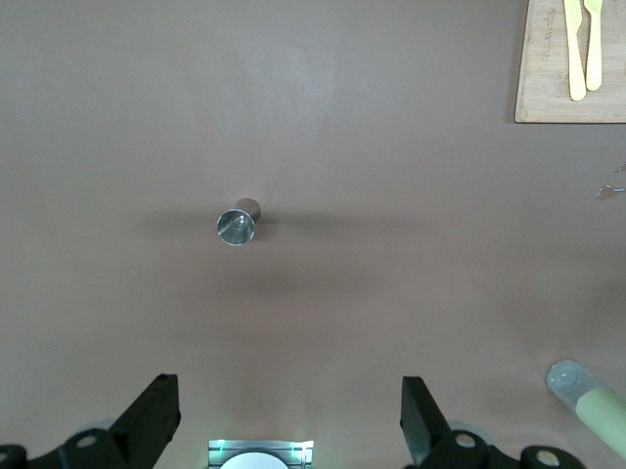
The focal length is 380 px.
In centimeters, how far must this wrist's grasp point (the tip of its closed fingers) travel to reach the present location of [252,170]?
45.4

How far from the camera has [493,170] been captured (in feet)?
1.958

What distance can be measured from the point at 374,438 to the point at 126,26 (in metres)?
0.804

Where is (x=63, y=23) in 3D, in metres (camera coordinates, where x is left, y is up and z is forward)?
(0.342, 0.291, 0.509)

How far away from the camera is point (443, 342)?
681mm

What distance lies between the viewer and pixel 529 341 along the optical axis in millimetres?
690

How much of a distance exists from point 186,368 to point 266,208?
32.5 cm

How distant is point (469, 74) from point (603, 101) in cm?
20.3

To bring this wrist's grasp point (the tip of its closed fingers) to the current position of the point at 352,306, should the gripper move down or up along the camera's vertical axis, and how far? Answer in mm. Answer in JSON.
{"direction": "down", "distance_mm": 54}

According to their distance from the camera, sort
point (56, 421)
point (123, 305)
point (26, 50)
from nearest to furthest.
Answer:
point (26, 50) → point (123, 305) → point (56, 421)

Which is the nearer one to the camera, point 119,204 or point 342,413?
point 119,204

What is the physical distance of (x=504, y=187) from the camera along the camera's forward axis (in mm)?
606

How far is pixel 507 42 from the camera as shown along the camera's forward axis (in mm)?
545

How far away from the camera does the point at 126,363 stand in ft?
2.162

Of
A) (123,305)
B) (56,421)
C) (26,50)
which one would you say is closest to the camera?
(26,50)

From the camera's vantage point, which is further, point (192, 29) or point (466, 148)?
point (466, 148)

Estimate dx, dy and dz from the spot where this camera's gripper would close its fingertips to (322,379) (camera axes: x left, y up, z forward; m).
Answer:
(-0.022, -0.194, 0.525)

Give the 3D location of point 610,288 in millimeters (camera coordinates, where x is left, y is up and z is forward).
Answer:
(-524, -89, 667)

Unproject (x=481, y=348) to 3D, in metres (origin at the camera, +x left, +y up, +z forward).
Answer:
(-0.302, -0.200, 0.688)

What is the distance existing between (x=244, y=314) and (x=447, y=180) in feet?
1.312

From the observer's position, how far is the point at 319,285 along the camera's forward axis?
63.7 cm

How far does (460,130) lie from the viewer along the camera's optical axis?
1.893 ft

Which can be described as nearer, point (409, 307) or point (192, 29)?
point (192, 29)

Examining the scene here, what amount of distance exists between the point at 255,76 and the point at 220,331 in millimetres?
415

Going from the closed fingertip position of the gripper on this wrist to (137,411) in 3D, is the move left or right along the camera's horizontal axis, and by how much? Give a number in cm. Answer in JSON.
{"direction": "left", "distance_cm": 4.6}

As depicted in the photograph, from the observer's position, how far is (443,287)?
25.60 inches

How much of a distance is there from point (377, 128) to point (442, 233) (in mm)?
202
